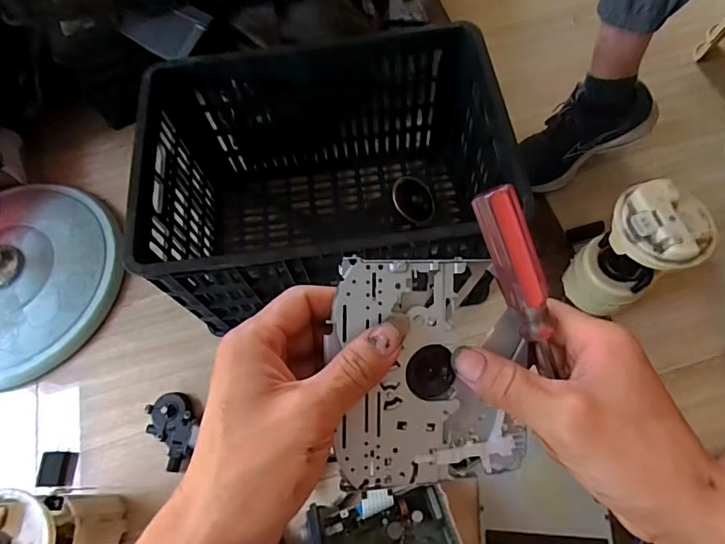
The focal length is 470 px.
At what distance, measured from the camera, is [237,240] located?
0.835m

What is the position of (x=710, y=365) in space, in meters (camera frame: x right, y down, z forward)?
(0.554, 0.149, 0.744)

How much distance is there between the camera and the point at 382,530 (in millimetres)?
647

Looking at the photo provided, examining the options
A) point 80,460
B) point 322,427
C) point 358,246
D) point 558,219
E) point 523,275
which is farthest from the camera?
point 558,219

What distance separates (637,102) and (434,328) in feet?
2.436

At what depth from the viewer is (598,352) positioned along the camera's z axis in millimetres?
235

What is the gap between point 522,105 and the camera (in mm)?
1022

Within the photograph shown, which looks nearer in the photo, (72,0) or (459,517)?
(459,517)

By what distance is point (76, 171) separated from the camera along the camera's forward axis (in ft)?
3.057

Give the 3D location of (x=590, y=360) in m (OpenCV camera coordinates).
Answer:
(0.115, 0.045, 0.237)

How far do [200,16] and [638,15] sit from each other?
639 mm

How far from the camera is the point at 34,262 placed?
82.4 cm

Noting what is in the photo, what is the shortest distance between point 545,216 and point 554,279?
127 mm

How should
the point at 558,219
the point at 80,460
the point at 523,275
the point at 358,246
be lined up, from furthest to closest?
the point at 558,219, the point at 80,460, the point at 358,246, the point at 523,275

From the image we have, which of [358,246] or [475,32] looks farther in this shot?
[475,32]

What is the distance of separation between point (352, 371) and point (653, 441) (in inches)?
5.47

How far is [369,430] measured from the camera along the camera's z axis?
0.829 ft

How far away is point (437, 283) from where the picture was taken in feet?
0.831

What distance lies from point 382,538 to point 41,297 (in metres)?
0.678

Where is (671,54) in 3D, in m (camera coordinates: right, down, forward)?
(0.634, -0.446, 0.961)

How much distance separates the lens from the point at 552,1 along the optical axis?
993 mm

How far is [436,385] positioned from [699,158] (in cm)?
84.6

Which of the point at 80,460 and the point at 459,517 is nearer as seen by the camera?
the point at 459,517
